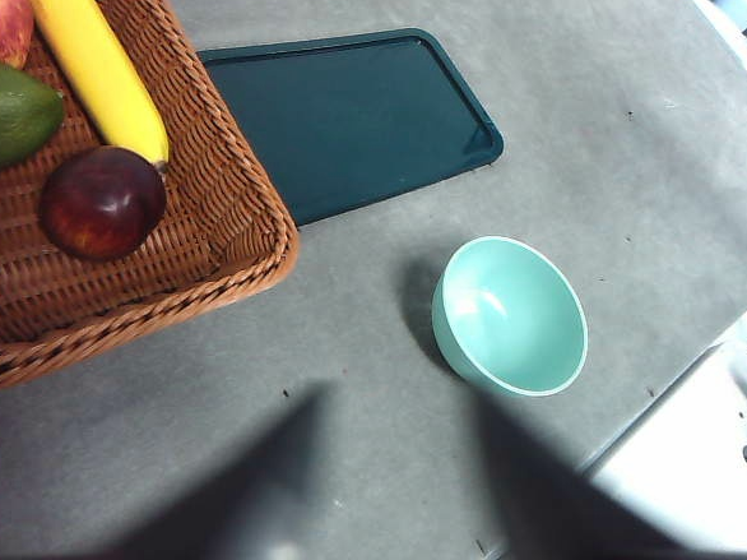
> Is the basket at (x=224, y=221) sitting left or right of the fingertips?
left
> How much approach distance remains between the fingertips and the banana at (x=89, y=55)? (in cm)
approx. 28 cm
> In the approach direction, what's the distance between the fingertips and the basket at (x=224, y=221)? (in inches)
approx. 10 in
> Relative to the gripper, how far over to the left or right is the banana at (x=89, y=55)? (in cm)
19 cm left
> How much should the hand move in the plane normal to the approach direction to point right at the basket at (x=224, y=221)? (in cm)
11 cm left / 4 cm down
